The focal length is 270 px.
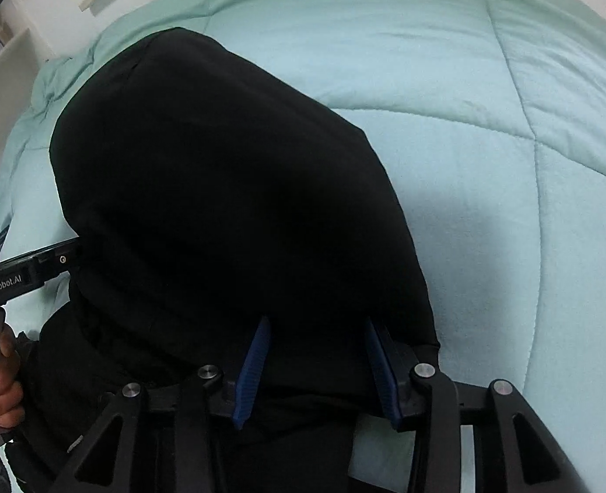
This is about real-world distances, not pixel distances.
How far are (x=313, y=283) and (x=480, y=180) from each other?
0.331 ft

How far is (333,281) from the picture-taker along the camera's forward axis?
0.334ft

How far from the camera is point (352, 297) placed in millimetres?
102

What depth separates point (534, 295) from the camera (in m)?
0.090

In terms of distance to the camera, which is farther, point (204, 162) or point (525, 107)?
point (525, 107)

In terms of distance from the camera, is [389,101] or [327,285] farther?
[389,101]

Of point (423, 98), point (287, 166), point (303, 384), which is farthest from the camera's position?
point (423, 98)

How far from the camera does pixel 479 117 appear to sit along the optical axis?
0.126m

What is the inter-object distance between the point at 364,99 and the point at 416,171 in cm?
6.0

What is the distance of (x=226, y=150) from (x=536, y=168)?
0.164 metres

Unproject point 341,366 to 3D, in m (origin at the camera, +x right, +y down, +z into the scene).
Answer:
(0.017, 0.052, 0.107)

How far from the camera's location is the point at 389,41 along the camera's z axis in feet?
0.529

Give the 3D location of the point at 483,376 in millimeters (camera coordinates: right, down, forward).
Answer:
(77, 55, 85)

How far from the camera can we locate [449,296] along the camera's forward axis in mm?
102

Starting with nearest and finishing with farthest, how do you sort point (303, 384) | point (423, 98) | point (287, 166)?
1. point (287, 166)
2. point (303, 384)
3. point (423, 98)

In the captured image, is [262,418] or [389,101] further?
[389,101]

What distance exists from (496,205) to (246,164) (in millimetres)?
119

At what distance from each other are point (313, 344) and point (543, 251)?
0.407 feet

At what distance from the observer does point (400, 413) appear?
0.059m

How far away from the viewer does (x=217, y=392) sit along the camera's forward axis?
0.069m

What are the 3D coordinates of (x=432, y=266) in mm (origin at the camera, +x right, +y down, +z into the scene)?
(57, 9, 108)

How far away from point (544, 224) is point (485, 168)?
0.045m

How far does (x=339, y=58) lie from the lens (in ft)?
0.541
